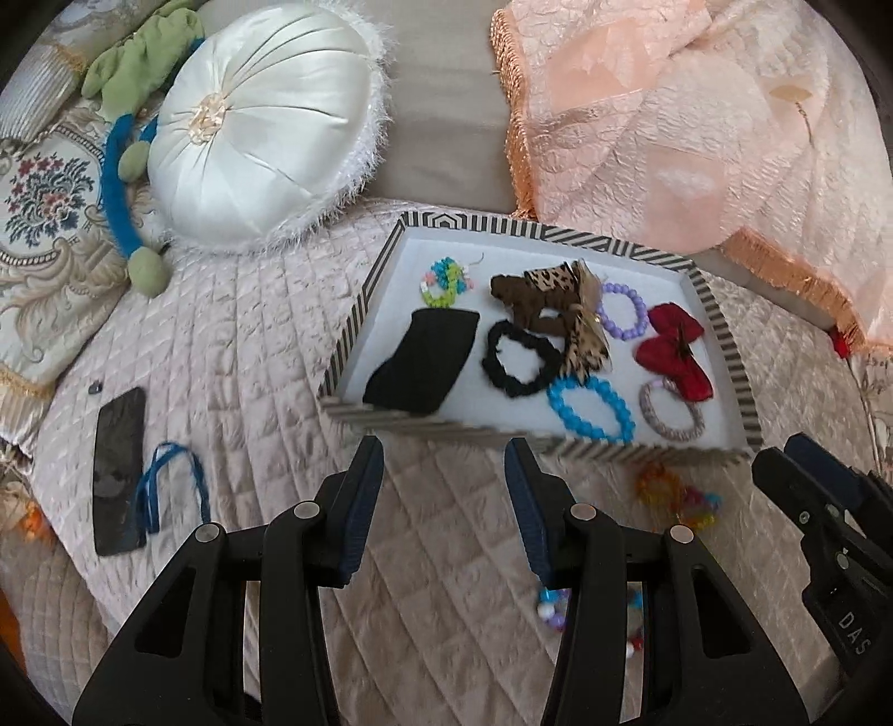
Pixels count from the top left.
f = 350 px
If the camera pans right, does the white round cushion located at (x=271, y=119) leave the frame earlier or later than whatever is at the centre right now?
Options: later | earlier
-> earlier
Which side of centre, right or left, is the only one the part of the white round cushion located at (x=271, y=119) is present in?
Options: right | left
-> left
